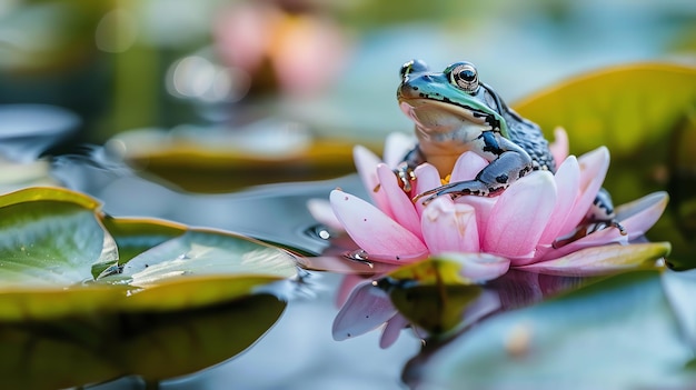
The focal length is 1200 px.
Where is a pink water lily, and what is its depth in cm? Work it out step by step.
Position in the image: (497, 218)
Edge pixels: (330, 201), (667, 245)
Size in the image = sqrt((667 - 330)^2 + (245 - 201)^2) = 340 px
Physical size: about 10.2 cm
Distance from the camera = focal length * physical size / size in the image = 1200 * 10.2 / 340 = 36.0 cm
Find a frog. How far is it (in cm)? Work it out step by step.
Position in the image: (477, 131)
Edge pixels: (399, 87), (624, 233)
Size in the image = sqrt((624 - 399)^2 + (233 - 87)^2) = 268 px
Physical size: about 8.2 cm
Distance from the camera = focal length * physical size / size in the image = 1200 * 8.2 / 268 = 36.7 cm
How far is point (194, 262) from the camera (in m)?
0.36
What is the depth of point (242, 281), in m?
0.34
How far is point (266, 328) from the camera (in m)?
0.34
